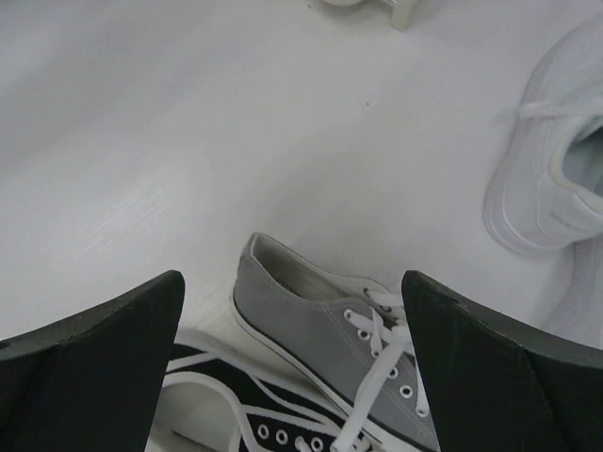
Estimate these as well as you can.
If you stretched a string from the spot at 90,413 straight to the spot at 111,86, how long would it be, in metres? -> 0.404 m
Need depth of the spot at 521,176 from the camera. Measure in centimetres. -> 30.1 cm
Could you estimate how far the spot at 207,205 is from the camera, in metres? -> 0.363 m
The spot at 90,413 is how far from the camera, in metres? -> 0.082 m
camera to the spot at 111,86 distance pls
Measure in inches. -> 15.6 in
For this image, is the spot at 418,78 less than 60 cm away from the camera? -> yes
